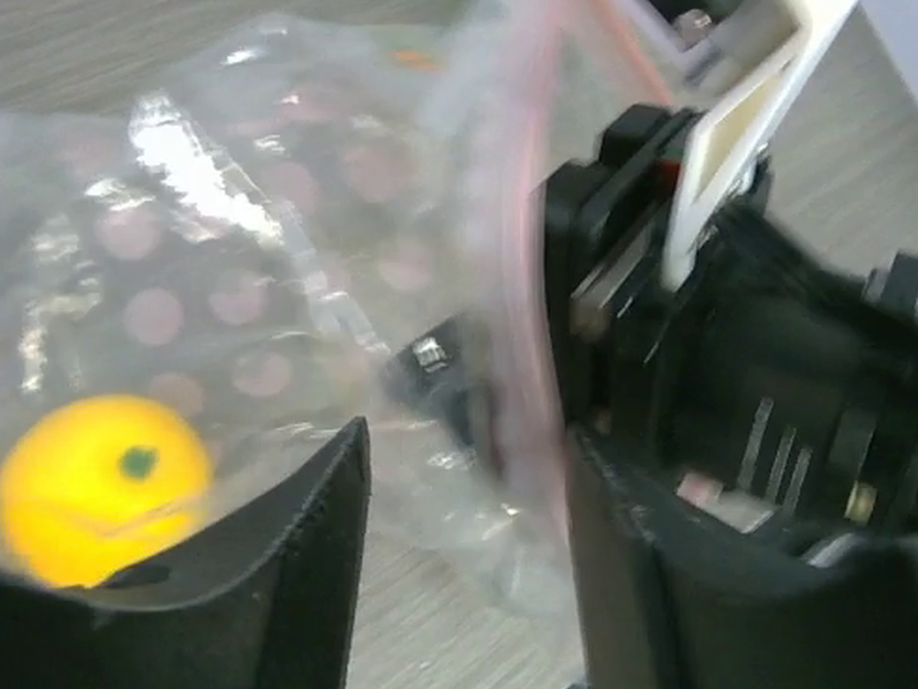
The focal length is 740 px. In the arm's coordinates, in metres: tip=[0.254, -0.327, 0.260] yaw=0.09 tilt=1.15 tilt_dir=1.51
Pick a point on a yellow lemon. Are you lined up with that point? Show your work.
Yellow lemon: at (100, 487)
Spot straight below the gripper: (317, 498)
Error right in the image: about -0.095 m
Error up in the image: about 0.002 m
Image right, in the arm's axes = (cos(yaw), sin(yaw)) = (cos(0.09), sin(0.09)) = (0.996, 0.090)
Image up, in the arm's axes = (-sin(yaw), cos(yaw)) = (-0.090, 0.996)
Move = error right * image right + error up * image up = -0.095 * (0.996, 0.090) + 0.002 * (-0.090, 0.996) = (-0.095, -0.007) m
Goal = tip + move = (0.254, -0.327) + (-0.095, -0.007) = (0.159, -0.334) m
Length of the move = sqrt((-0.095)^2 + (-0.007)^2) = 0.095 m
Lined up (within 0.02 m)? 0.095 >= 0.02, so no
